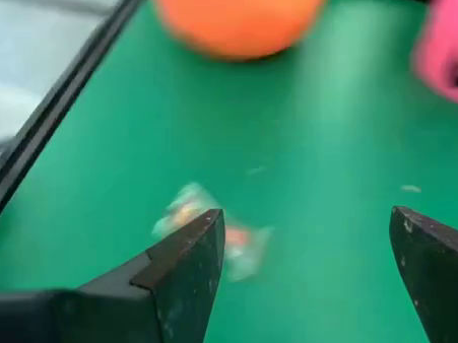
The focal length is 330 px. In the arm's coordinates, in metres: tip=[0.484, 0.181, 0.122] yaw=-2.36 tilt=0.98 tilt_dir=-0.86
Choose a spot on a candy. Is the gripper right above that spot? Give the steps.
Candy: pixel (239, 236)
Spot straight below the gripper: (271, 308)
Offset right in the picture ≈ -0.023 m
Offset up in the picture ≈ 0.045 m
Picture right, in the arm's axes = (cos(yaw), sin(yaw)) = (cos(-2.36), sin(-2.36)) = (-0.710, -0.704)
Picture up, in the arm's axes = (-sin(yaw), cos(yaw)) = (0.704, -0.710)
Move = offset right × picture right + offset up × picture up = -0.023 × (-0.710, -0.704) + 0.045 × (0.704, -0.710) = (0.048, -0.016) m
Goal = tip + move = (0.484, 0.181) + (0.048, -0.016) = (0.532, 0.165) m
Distance to move = √(0.048² + (-0.016)²) = 0.051 m
Lined up (within 0.02 m)? 0.051 ≥ 0.02, so no
